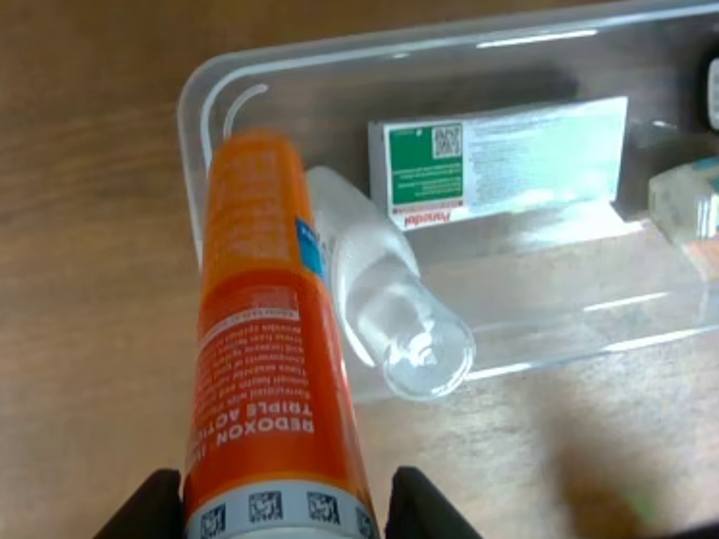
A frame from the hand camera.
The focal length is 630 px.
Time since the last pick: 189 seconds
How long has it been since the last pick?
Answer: It has been 189 seconds since the last pick.
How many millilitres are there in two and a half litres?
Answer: 2,500 millilitres
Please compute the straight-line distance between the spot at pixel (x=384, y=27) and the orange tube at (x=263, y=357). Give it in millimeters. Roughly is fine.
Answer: 242 millimeters
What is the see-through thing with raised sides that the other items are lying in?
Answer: A clear plastic bin
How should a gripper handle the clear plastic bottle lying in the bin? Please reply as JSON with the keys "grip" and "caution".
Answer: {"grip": "close gently around the middle of the body", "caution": "avoid squeezing hard or pulling on the cap"}
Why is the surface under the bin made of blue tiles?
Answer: It isn't blue tile; the surface under the bin is brown and looks like wood.
